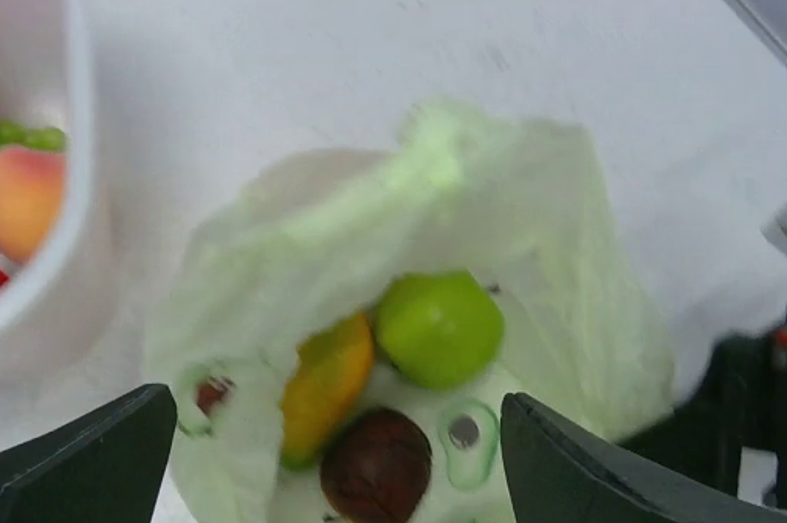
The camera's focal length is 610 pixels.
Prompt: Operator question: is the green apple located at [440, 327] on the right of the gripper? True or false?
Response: True.

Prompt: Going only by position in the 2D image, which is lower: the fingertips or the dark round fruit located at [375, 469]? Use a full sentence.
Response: The dark round fruit located at [375, 469] is lower in the 2D image.

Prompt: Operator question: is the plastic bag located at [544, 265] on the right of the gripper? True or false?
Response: True.

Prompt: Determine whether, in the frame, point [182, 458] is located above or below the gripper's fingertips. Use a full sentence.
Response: Point [182, 458] appears below the gripper's fingertips in the frame.

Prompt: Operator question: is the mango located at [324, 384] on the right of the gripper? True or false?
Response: False.

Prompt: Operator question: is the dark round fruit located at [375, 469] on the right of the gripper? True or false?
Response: True.

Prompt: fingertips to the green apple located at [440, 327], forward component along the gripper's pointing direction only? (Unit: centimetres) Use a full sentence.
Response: Ignoring sideways offset, the green apple located at [440, 327] is ahead of the fingertips along the gripper's pointing direction by 14 centimetres.

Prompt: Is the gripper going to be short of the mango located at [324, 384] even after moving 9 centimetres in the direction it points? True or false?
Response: True.

